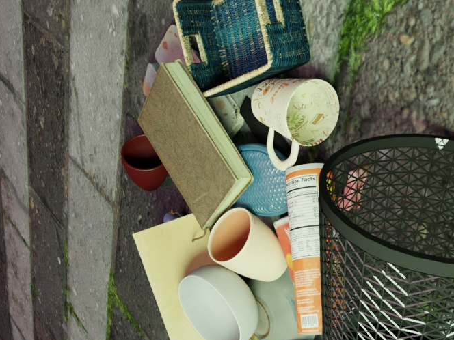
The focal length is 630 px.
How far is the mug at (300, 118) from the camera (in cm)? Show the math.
Endpoints: (284, 78), (284, 171)
Physical span ≈ 11.9 cm
Span in pixels = 171 − 78 = 93 px
Distance from the camera = focal length × physical span ÷ span in pixels = 630 × 11.9 ÷ 93 = 80.6 cm
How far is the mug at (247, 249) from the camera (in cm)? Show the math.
Endpoints: (215, 223), (282, 275)
Physical span ≈ 12.4 cm
Span in pixels = √((282 − 215)² + (275 − 223)²) = 85 px
Distance from the camera = focal length × physical span ÷ span in pixels = 630 × 12.4 ÷ 85 = 91.9 cm
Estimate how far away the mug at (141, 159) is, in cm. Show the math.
Endpoints: (128, 139), (157, 189)
Physical span ≈ 10.5 cm
Span in pixels = √((157 − 128)² + (189 − 139)²) = 58 px
Distance from the camera = focal length × physical span ÷ span in pixels = 630 × 10.5 ÷ 58 = 114.1 cm
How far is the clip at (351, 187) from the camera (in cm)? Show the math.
Endpoints: (358, 168), (346, 211)
Physical span ≈ 5.5 cm
Span in pixels = √((358 − 346)² + (211 − 168)²) = 45 px
Distance from the camera = focal length × physical span ÷ span in pixels = 630 × 5.5 ÷ 45 = 77.0 cm
